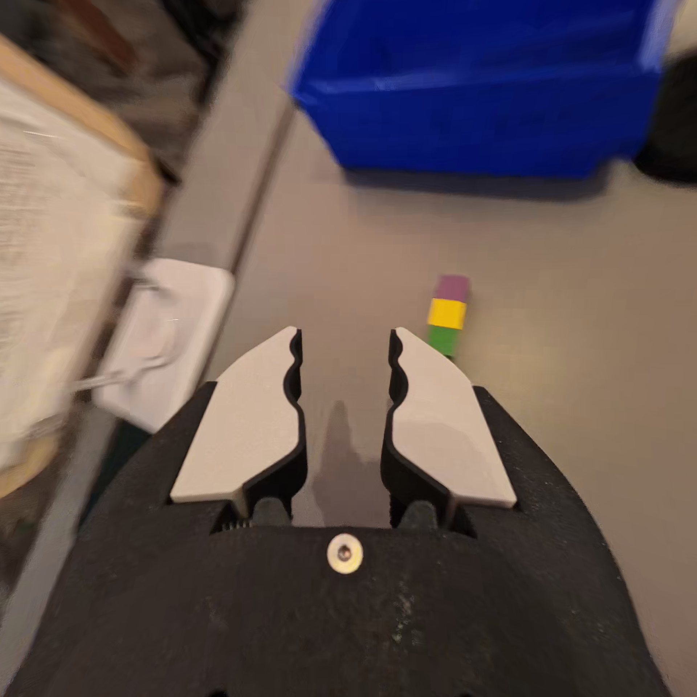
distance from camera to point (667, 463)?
approximately 8.3 in
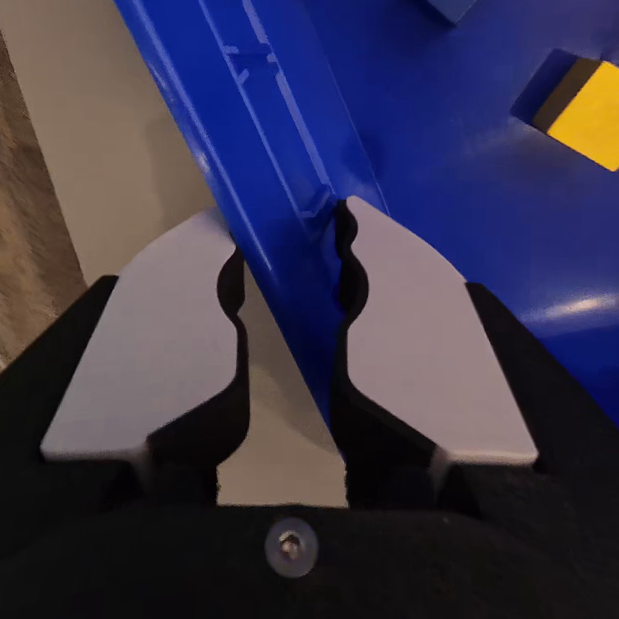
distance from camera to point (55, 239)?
approximately 46.5 in
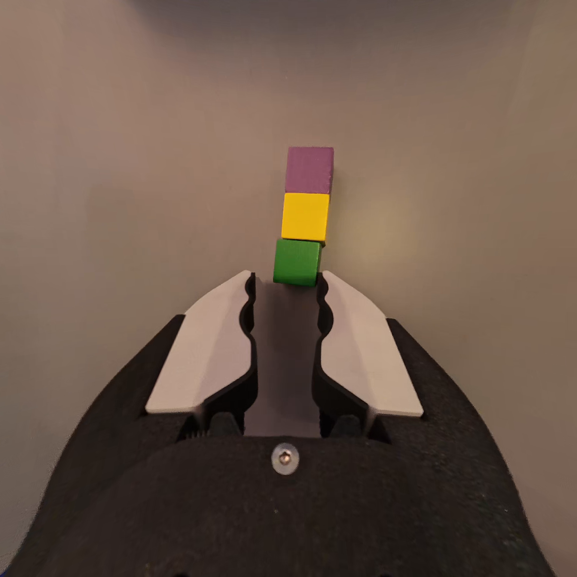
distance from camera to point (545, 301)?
approximately 5.5 in
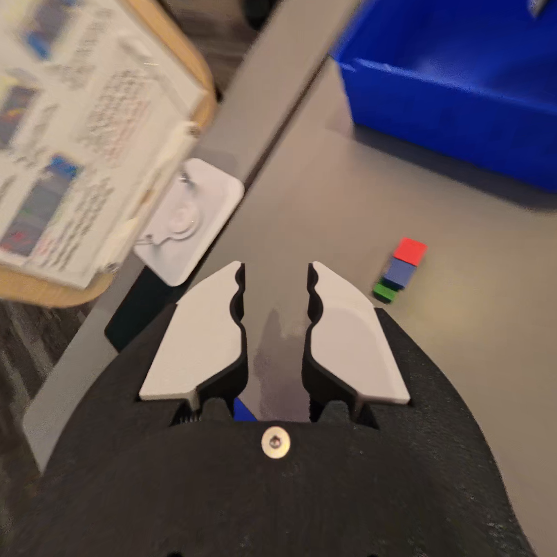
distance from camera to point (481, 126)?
approximately 9.4 in
